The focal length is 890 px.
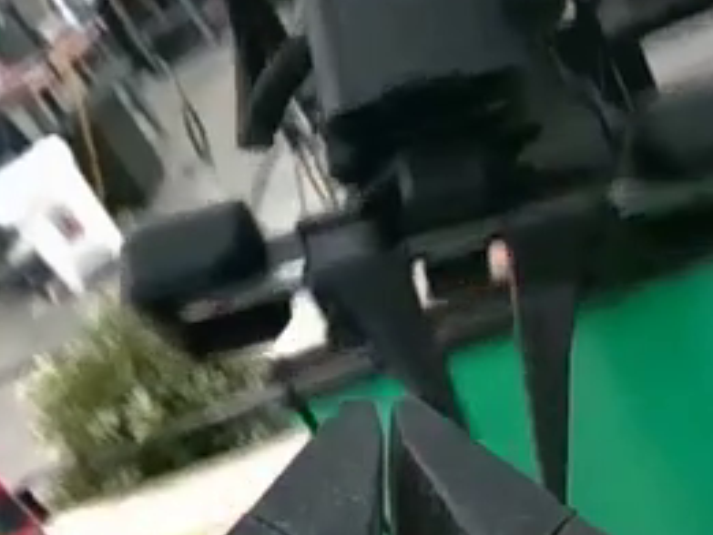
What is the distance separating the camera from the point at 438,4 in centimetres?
20.5

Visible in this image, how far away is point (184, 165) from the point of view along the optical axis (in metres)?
4.345

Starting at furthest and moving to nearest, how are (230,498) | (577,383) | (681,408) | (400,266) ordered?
1. (577,383)
2. (681,408)
3. (230,498)
4. (400,266)

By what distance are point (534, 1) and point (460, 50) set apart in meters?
0.019

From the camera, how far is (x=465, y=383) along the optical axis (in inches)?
27.31

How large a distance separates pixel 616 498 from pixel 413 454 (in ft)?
1.599

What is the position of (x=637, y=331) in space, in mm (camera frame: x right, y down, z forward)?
(200, 46, 647)

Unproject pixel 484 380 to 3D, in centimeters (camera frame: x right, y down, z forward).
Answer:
(9.7, 8.7, 68.5)

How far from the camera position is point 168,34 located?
5213 millimetres

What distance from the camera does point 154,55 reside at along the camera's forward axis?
5.177 meters

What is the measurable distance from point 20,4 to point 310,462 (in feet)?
16.524

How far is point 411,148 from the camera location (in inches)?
9.54

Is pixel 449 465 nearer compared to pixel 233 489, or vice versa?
pixel 449 465

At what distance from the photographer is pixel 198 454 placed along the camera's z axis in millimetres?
525

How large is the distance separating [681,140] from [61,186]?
3753 mm

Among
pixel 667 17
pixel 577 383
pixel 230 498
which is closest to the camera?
pixel 230 498

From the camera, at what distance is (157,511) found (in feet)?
1.614

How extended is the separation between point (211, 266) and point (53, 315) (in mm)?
3636

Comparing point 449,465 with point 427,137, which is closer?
point 449,465

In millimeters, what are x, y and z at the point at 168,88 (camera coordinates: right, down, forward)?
(-1129, -1064, 5234)

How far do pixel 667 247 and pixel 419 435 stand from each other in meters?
0.214

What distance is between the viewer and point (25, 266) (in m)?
3.955

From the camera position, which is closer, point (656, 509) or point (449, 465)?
point (449, 465)
